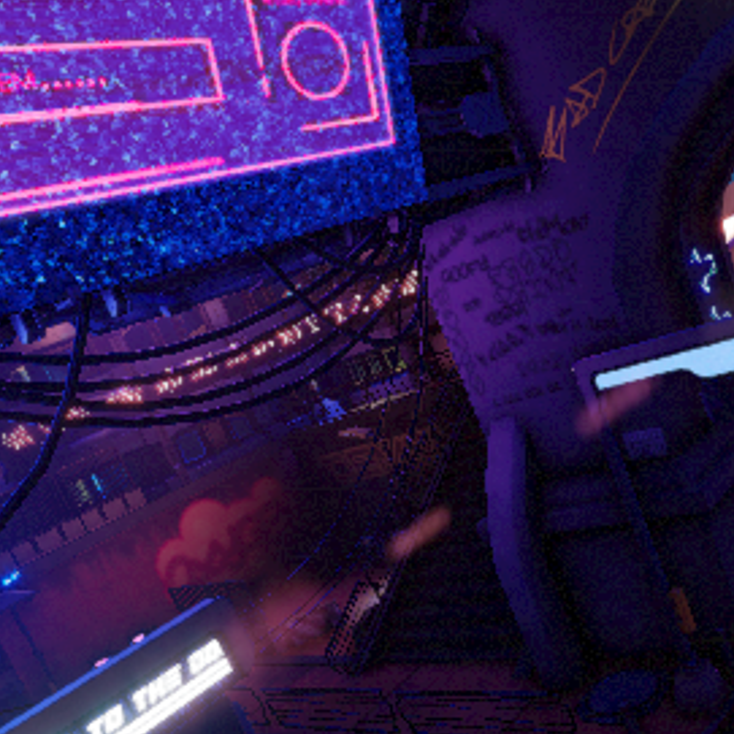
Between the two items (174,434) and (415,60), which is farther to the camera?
(174,434)

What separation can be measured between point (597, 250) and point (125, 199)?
9428 millimetres

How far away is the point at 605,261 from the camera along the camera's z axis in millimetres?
16686

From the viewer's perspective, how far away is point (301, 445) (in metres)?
38.9

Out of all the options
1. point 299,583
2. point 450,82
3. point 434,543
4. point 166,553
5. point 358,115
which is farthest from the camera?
point 299,583

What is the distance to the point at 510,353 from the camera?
745 inches

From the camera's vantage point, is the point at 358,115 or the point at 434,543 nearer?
the point at 358,115

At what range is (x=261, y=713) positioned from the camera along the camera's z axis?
82.4 ft

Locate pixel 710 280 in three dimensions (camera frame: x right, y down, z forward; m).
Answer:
(8.04, -1.97, 19.50)

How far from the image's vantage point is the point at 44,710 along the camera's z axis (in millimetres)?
7882

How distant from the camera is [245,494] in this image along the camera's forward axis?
37406 mm

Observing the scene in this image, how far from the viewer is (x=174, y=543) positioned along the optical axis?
34.9 metres

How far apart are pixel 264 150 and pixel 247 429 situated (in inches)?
1112

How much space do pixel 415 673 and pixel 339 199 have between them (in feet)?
48.9

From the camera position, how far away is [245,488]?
37.5m

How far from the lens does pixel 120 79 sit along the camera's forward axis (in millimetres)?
10526

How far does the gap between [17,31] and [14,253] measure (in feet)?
7.04

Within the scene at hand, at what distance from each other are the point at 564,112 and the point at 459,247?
3781mm

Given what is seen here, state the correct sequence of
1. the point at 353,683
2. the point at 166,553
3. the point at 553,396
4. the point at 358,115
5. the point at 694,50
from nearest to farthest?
the point at 358,115
the point at 694,50
the point at 553,396
the point at 353,683
the point at 166,553

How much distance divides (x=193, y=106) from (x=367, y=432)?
19.3 metres

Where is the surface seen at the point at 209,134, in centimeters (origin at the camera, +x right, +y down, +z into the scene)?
(-178, -272, 1139)

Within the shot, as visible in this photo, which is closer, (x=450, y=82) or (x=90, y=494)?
(x=450, y=82)

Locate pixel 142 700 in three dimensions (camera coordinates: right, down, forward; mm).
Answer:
(-2117, 3256, 8471)
